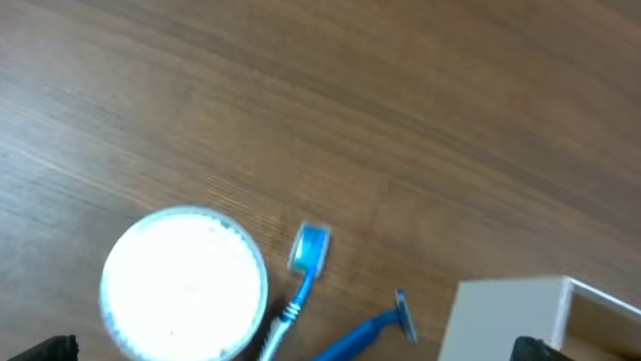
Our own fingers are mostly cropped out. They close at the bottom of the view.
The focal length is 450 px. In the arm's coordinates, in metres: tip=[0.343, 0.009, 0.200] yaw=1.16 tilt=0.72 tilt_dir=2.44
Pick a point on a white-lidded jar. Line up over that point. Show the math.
White-lidded jar: pixel (183, 290)
Where the gripper would land: (227, 327)
Offset right in the picture: about -0.023 m
Offset up in the picture: about 0.018 m
Picture right, in the arm's axes = (cos(yaw), sin(yaw)) = (cos(1.16), sin(1.16)) = (0.399, 0.917)
Picture up, in the arm's axes = (-sin(yaw), cos(yaw)) = (-0.917, 0.399)
Move = offset right * picture right + offset up * picture up = -0.023 * (0.399, 0.917) + 0.018 * (-0.917, 0.399) = (-0.026, -0.014) m
Goal = tip + move = (0.343, 0.009) + (-0.026, -0.014) = (0.317, -0.005) m
Distance to move = sqrt((-0.026)^2 + (-0.014)^2) = 0.030 m
Lined up to begin with (within 0.02 m)? 0.030 >= 0.02, so no
